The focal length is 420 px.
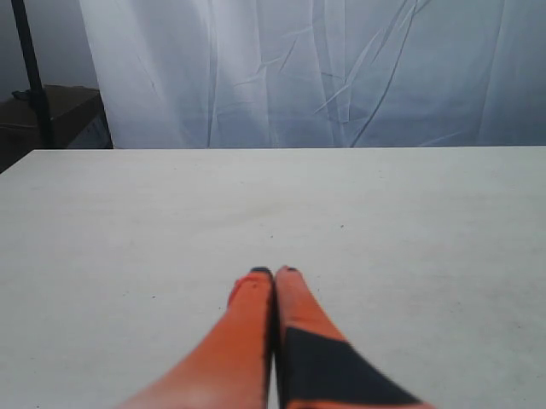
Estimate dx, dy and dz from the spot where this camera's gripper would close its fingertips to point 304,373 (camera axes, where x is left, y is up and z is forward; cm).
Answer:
(-0.4, 0.1, -5.0)

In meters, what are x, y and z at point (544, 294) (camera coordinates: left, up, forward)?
(-0.251, -0.100, 0.390)

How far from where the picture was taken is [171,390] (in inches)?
2.43

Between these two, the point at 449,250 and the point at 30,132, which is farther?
the point at 30,132

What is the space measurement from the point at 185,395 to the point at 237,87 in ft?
2.524

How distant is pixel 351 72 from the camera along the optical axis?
78.0cm

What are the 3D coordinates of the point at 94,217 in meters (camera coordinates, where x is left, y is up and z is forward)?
(0.220, -0.040, 0.524)

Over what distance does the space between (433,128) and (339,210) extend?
0.401 m

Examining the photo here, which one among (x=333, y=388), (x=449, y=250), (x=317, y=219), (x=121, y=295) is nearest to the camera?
(x=333, y=388)

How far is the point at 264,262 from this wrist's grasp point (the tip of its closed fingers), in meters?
0.323

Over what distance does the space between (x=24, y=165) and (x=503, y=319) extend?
0.675 m

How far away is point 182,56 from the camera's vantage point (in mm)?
767

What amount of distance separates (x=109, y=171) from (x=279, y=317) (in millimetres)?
597

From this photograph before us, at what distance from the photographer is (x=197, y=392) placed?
0.061 meters

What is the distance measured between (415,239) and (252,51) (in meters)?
0.469

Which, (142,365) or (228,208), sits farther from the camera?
(228,208)

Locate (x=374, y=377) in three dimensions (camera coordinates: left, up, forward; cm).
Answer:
(-1.7, -3.1, 6.9)

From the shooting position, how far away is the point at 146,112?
2.645 ft

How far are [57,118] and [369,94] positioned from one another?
613mm

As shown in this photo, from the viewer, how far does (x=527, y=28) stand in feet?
2.369

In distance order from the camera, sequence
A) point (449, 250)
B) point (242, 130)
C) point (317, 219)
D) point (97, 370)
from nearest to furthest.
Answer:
point (97, 370), point (449, 250), point (317, 219), point (242, 130)

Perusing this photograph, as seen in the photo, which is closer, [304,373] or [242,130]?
[304,373]

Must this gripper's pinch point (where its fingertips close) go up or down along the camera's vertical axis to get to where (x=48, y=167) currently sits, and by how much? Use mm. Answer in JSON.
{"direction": "up", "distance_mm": 60}

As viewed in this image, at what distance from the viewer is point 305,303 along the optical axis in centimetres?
9.5

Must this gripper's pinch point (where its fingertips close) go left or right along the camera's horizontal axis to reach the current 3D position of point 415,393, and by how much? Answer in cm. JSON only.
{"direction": "right", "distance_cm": 10.2}

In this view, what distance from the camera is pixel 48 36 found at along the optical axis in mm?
909

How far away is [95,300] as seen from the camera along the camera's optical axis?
395mm
